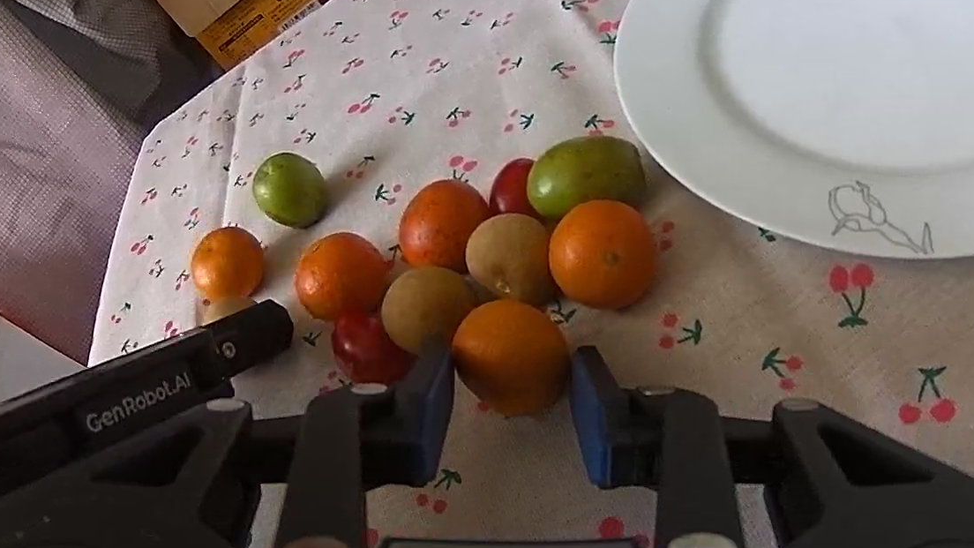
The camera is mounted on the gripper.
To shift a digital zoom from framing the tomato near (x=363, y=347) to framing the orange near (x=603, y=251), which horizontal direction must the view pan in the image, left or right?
right
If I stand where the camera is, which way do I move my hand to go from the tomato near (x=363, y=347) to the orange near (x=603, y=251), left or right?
right
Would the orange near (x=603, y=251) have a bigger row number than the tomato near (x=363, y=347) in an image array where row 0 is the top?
no
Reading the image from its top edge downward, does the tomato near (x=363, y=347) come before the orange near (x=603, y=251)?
no
